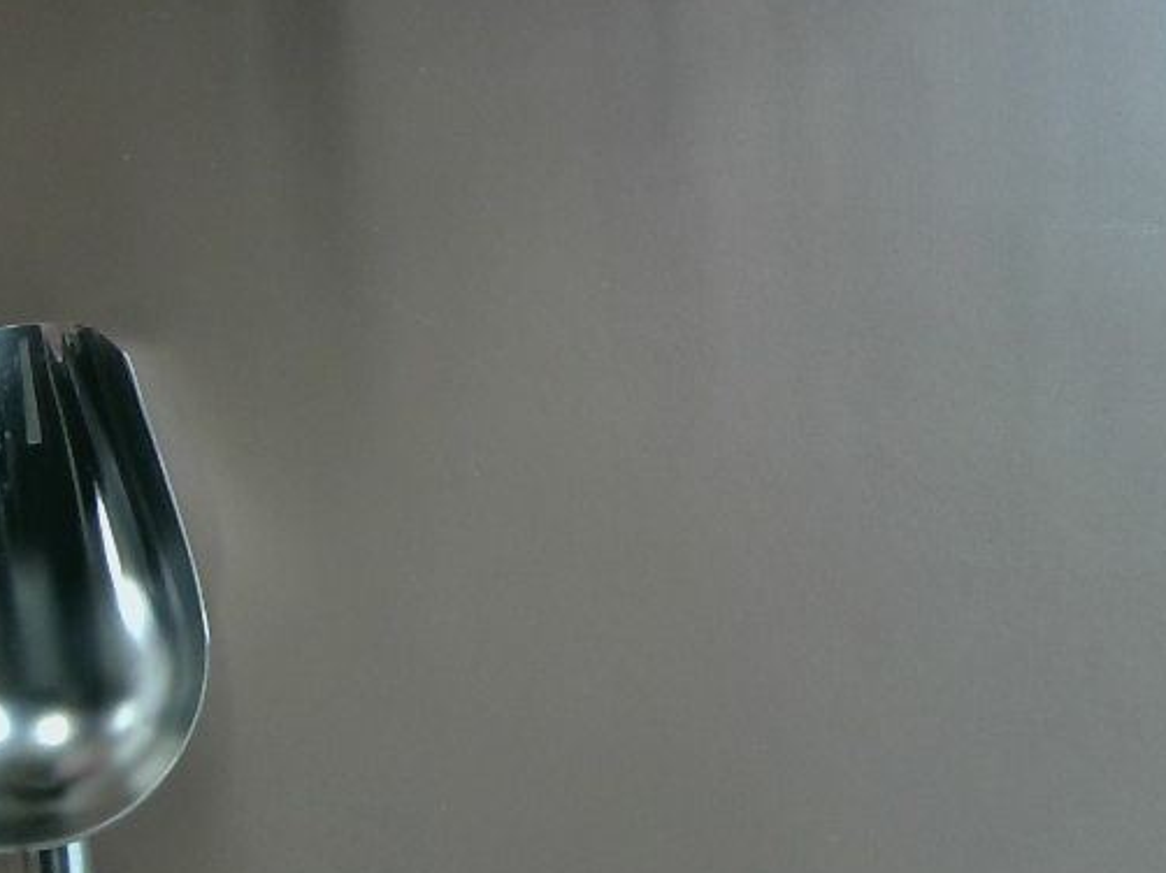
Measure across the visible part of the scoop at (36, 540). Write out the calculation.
Actual size: about 14.7 cm
Opposite edges: (10, 850), (54, 327)
Apparent size = sqrt((54 - 10)^2 + (850 - 327)^2) = 525 px
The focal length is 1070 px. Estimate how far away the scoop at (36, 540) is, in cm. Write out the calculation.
Depth = focal length * actual size / apparent size = 1070 * 14.7 / 525 = 30.0 cm
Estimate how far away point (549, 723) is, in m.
0.358
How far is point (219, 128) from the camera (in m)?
0.337
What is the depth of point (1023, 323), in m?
0.376
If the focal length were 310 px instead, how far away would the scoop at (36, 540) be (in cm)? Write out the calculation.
Depth = focal length * actual size / apparent size = 310 * 14.7 / 525 = 8.7 cm
